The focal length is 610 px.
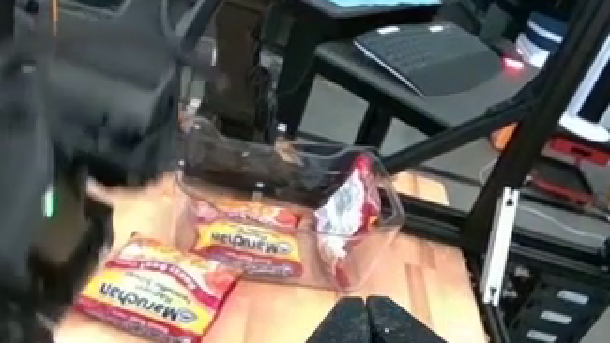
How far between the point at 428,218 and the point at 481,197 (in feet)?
0.284

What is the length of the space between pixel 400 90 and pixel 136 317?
2.365ft

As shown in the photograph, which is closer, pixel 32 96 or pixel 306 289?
pixel 32 96

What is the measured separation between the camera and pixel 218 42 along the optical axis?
60.3 cm

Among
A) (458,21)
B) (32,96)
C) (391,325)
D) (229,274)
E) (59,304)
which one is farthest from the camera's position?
(458,21)

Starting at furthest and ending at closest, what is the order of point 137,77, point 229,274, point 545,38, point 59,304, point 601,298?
point 545,38
point 601,298
point 229,274
point 137,77
point 59,304

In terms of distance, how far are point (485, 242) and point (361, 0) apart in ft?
2.017

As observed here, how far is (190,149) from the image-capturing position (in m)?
0.779

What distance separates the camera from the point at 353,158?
0.794 metres

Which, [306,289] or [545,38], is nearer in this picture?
[306,289]

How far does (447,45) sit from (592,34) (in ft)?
2.215

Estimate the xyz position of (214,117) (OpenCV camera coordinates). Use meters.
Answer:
(-0.113, -0.067, 0.772)

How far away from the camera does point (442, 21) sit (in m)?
1.476

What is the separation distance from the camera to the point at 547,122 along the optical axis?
74.8 centimetres

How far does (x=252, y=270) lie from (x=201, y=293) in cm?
9.2

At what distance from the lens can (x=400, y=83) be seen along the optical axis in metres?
1.139

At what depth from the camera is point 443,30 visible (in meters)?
1.431

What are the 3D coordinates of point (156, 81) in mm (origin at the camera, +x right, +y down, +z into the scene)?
(-75, -45, 313)

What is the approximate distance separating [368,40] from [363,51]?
43 millimetres

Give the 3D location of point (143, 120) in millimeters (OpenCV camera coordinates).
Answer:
(-77, -24, 293)

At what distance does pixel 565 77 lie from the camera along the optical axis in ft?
2.360

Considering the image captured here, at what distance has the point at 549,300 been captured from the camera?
2.882ft
